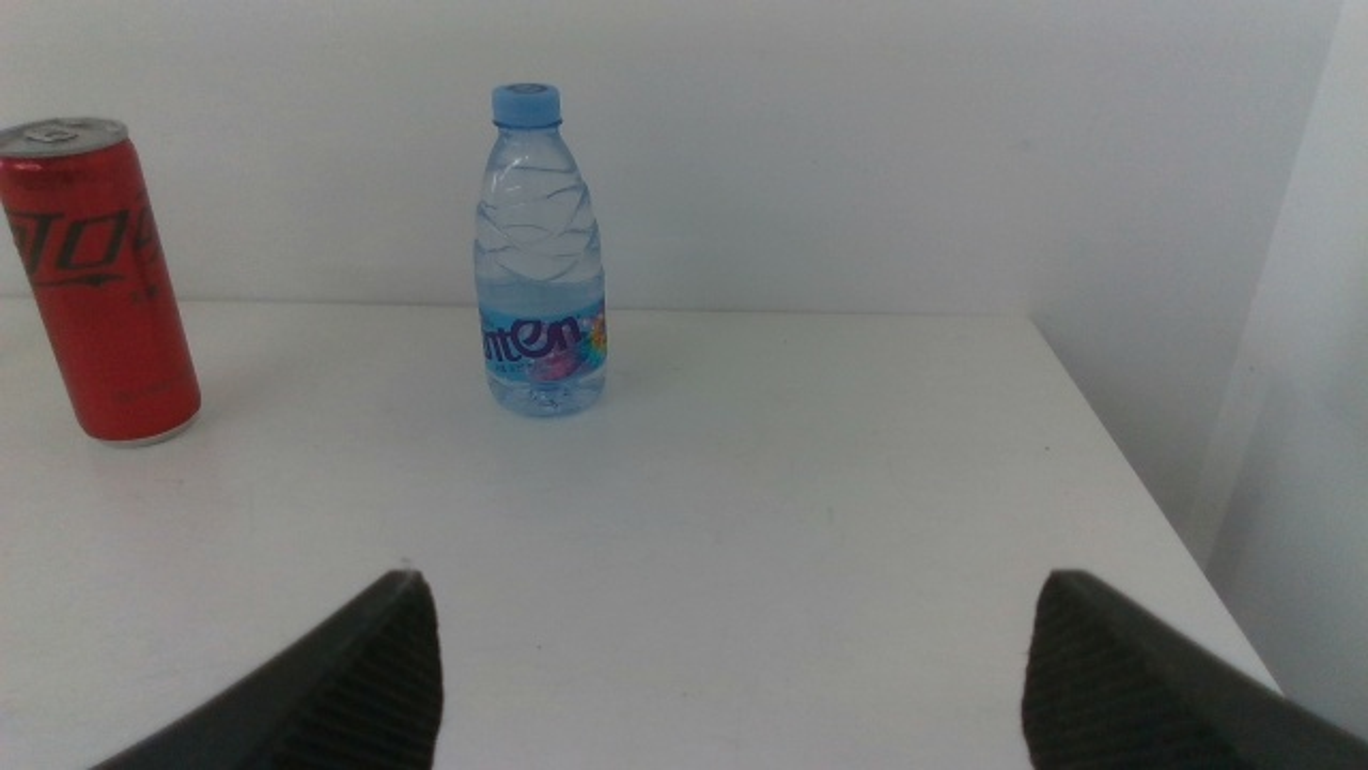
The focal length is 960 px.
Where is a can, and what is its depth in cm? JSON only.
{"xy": [99, 276], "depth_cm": 44.5}
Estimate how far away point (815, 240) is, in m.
0.632
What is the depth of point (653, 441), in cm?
50.4
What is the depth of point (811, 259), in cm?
63.8
